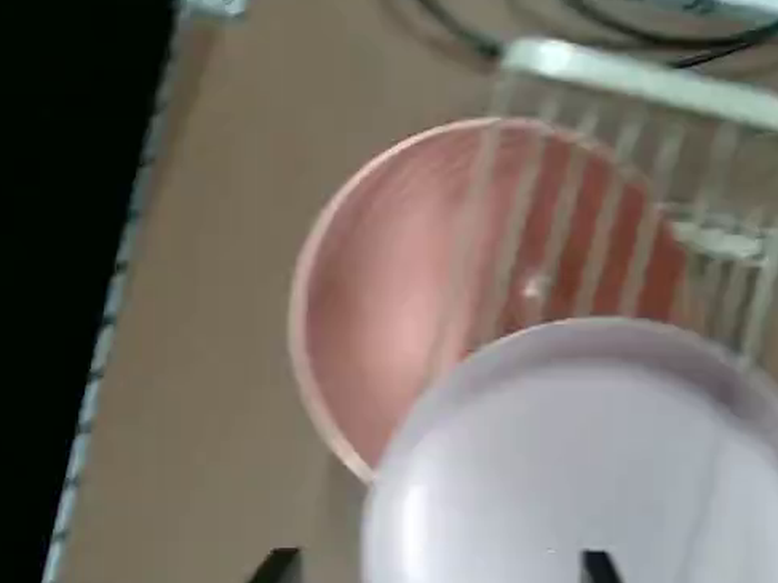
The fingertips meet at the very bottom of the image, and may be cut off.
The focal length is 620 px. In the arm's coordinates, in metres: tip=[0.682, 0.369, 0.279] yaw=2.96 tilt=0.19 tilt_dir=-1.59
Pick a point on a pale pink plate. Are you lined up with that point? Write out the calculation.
Pale pink plate: at (603, 524)
Going straight down, the gripper lands at: (470, 505)
Offset right in the image: about 0.056 m
Offset up in the image: about -0.008 m
Image right, in the arm's axes = (cos(yaw), sin(yaw)) = (cos(2.96), sin(2.96)) = (-0.984, 0.181)
Image up, in the arm's axes = (-sin(yaw), cos(yaw)) = (-0.181, -0.984)
Move = offset right * image right + offset up * image up = 0.056 * (-0.984, 0.181) + (-0.008) * (-0.181, -0.984) = (-0.054, 0.018) m
New position = tip + move = (0.682, 0.369) + (-0.054, 0.018) = (0.628, 0.387) m
Length of the move = sqrt((-0.054)^2 + 0.018^2) = 0.057 m
Lined up (within 0.02 m)? 0.057 >= 0.02, so no
